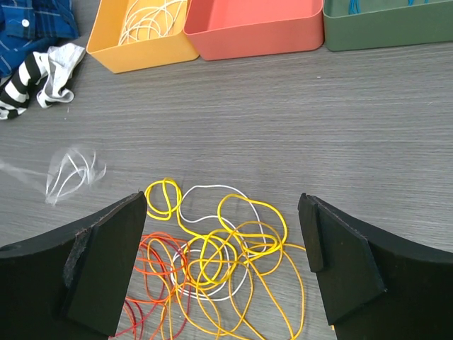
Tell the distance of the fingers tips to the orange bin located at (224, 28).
Looks like 27.9 centimetres.
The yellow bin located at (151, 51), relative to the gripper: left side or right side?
Easy: left.
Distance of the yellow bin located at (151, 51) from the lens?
Estimated at 42.0 centimetres.
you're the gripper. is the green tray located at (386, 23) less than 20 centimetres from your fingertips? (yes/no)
No.
